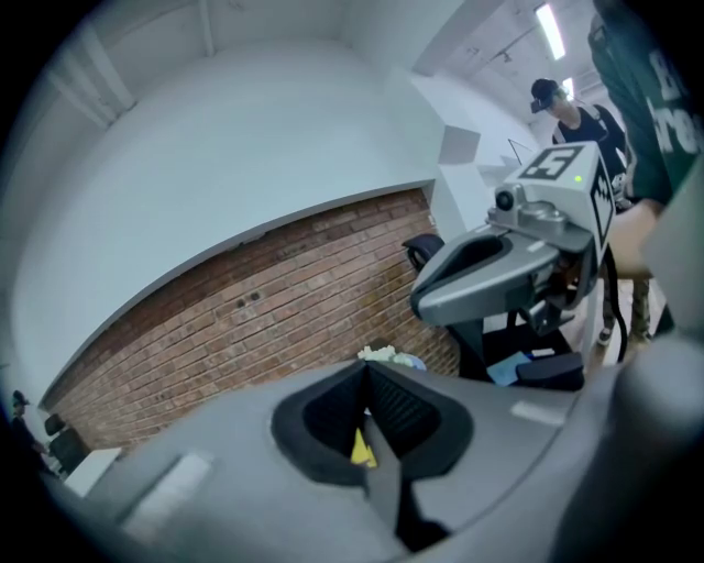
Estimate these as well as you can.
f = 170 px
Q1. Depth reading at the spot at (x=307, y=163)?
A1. About 59 cm from the camera.

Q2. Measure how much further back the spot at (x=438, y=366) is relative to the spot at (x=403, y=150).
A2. About 21 cm.

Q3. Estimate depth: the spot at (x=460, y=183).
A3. Approximately 79 cm.

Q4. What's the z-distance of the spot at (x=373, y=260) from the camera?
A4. I'd estimate 83 cm.

